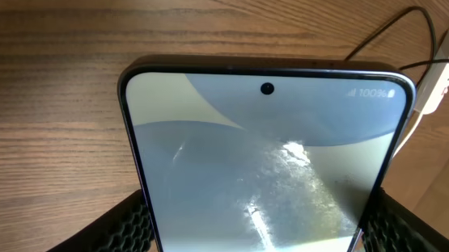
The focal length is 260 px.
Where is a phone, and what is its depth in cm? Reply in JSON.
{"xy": [263, 134], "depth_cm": 7.0}
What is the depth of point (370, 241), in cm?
8.2
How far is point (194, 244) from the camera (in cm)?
9.6
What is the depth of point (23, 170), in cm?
21.0
